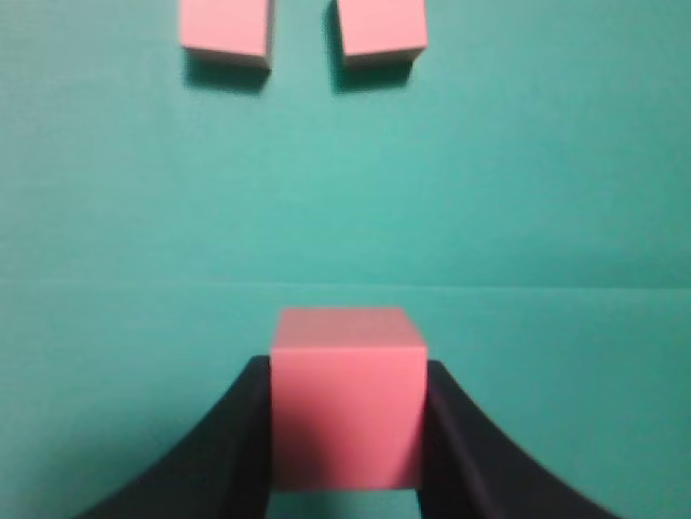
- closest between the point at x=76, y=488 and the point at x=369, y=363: The point at x=369, y=363.
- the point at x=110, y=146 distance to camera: 22.5 cm.
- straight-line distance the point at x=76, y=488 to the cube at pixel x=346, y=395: 21.7 cm.
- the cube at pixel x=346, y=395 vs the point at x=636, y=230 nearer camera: The cube at pixel x=346, y=395.
